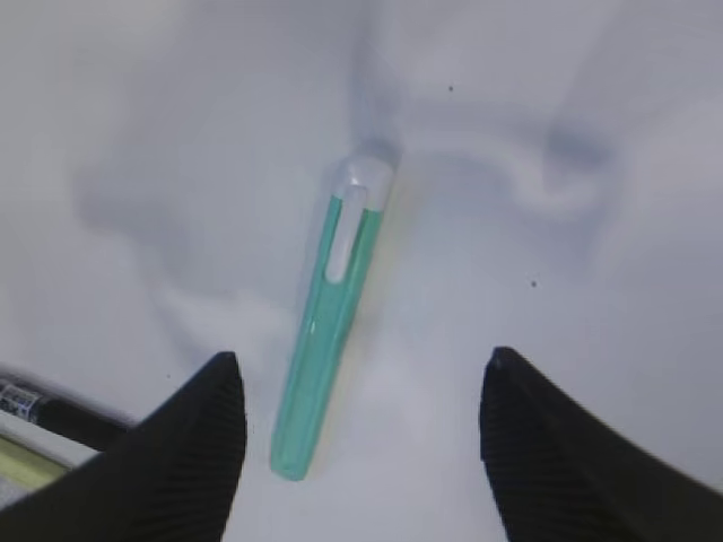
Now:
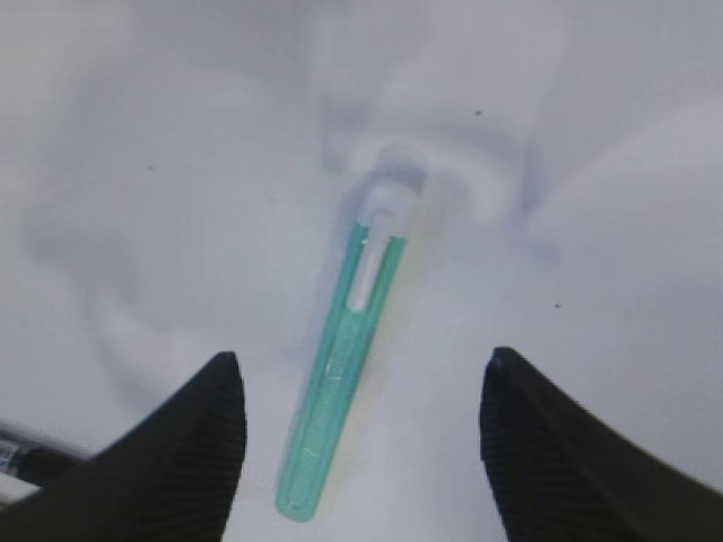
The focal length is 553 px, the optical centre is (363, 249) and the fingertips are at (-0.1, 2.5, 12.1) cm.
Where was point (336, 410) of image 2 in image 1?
[321, 375]
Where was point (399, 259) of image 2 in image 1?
[377, 231]
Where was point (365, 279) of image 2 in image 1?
[343, 251]
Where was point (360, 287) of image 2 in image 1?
[339, 258]
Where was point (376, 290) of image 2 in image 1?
[354, 261]
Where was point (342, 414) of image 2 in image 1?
[328, 380]
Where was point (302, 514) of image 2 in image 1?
[294, 473]
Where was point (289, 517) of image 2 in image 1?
[282, 476]
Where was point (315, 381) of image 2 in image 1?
[301, 347]
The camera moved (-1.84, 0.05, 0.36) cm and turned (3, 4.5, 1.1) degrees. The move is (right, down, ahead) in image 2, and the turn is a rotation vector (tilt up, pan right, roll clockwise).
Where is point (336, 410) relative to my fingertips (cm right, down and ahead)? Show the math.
Same point in image 1: (321, 375)
Lens distortion: small
Without the rotation = (321, 375) rotated by (-3, -4.5, -1.1) degrees = (279, 408)
Disparity in x = 279 - 336 = -57 px
Pixels from centre = 279 - 363 = -84 px
Depth = (focal length * move right - pixels from centre * move ahead) / disparity = (553 * (-1.84) - (-84) * 0.36) / (-57) = (-1017.52 - (-30.24)) / (-57) = -987.28 / (-57) = 17.3 cm
Right of the camera = (x - centre x) * depth / focal length = (336 - 363) * 17.3 / 553 = -0.8 cm
Down from the camera = (y - centre y) * depth / focal length = (410 - 249) * 17.3 / 553 = 5.0 cm
From the fingertips = (right, down, depth) - fingertips = (-0.8, 5.0, 17.3) - (-0.1, 2.5, 12.1) = (-0.7, 2.5, 5.2) cm
Between the fingers? no
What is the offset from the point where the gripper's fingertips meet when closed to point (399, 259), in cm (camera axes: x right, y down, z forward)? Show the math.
Same point in image 1: (377, 231)
Lens distortion: small
Without the rotation = (377, 231) rotated by (-3, -4.5, -1.1) degrees = (333, 260)
Disparity in x = 333 - 399 = -66 px
Pixels from centre = 333 - 363 = -30 px
Depth = (focal length * move right - pixels from centre * move ahead) / disparity = (553 * (-1.84) - (-30) * 0.36) / (-66) = (-1017.52 - (-10.8)) / (-66) = -1006.72 / (-66) = 15.3 cm
Right of the camera = (x - centre x) * depth / focal length = (399 - 363) * 15.3 / 553 = 1.0 cm
Down from the camera = (y - centre y) * depth / focal length = (259 - 249) * 15.3 / 553 = 0.3 cm
From the fingertips = (right, down, depth) - fingertips = (1.0, 0.3, 15.3) - (-0.1, 2.5, 12.1) = (1.1, -2.2, 3.2) cm
Between the fingers? no
